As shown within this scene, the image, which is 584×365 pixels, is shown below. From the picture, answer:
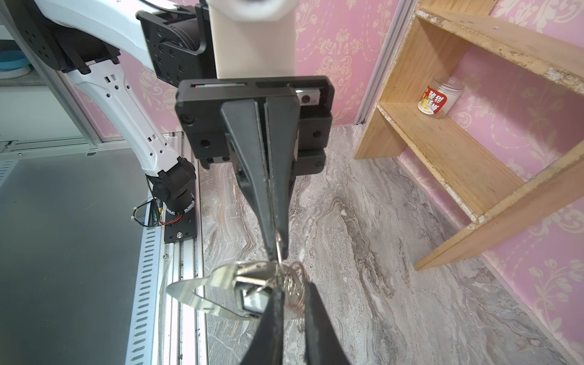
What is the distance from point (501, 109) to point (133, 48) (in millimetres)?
745

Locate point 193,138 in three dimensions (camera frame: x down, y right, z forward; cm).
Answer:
(-2.4, -6.6, 13.5)

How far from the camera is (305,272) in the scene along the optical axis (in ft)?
1.560

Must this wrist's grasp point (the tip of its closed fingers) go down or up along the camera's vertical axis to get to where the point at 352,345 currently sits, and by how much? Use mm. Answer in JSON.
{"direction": "down", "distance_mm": 261}

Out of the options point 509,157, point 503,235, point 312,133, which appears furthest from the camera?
point 509,157

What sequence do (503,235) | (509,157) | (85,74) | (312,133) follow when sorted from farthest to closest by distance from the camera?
1. (509,157)
2. (503,235)
3. (85,74)
4. (312,133)

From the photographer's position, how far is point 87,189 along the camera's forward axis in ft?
1.807

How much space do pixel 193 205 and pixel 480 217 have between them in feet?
2.052

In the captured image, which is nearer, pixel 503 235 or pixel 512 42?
pixel 512 42

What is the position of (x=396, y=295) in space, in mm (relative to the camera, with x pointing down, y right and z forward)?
(256, 238, 477)

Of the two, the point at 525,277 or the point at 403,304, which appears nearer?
the point at 403,304

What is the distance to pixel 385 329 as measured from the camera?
43.1cm

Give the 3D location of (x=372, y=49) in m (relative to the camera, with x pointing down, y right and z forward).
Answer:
(-0.449, 0.294, 0.768)

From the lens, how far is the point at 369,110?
0.939 meters

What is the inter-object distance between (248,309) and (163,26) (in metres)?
0.234

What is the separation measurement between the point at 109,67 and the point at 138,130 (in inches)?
3.82

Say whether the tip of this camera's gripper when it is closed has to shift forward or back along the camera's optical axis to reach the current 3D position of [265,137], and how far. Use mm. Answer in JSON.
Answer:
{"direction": "forward", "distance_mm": 18}

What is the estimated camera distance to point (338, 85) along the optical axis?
0.831 metres

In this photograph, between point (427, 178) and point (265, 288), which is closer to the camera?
point (265, 288)

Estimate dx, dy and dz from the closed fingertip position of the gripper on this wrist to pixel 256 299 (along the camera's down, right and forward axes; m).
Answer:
(0.002, -0.016, 0.000)

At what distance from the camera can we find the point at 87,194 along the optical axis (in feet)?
1.773

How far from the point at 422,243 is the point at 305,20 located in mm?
711

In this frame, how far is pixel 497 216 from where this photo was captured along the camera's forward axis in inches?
13.62

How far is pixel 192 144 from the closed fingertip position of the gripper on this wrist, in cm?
10.8

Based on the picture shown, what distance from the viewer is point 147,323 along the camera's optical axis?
15.27 inches

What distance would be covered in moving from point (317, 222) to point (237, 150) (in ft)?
1.628

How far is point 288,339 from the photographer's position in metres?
0.399
